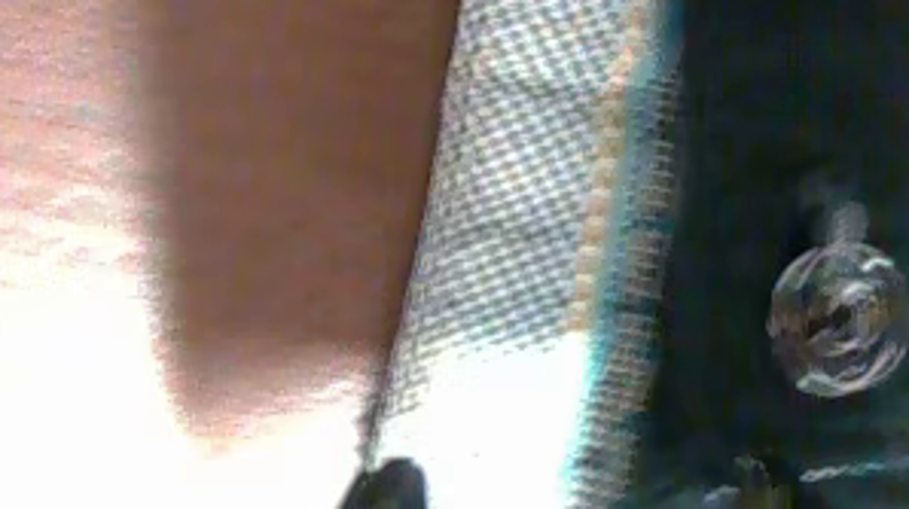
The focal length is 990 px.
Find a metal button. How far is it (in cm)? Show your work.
Position in the image: (843, 312)
Edge pixels: (772, 343), (898, 268)
Span in pixels = sqrt((898 - 772)**2 + (343 - 268)**2) = 147 px
Actual span ~ 1.8 cm
Depth = focal length * actual span / span in pixels = 990 * 1.8 / 147 = 12.1 cm
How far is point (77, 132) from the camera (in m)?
0.102
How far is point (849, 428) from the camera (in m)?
0.123
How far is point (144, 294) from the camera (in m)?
0.106
